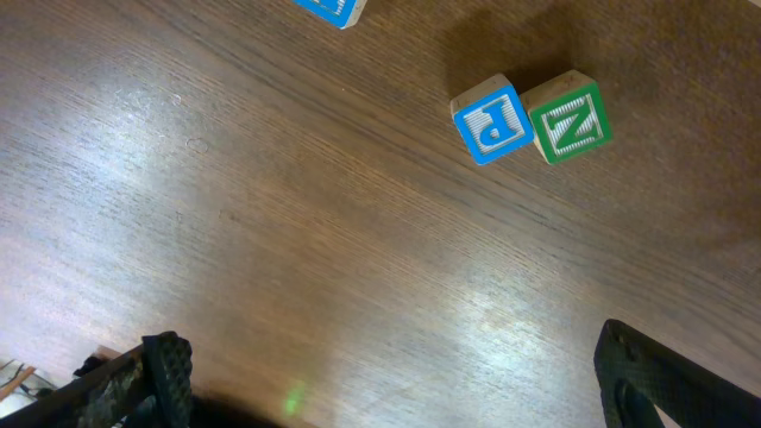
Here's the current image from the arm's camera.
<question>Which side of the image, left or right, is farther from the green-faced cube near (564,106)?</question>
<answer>left</answer>
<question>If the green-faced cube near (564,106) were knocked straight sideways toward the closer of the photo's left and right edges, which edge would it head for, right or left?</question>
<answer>right</answer>
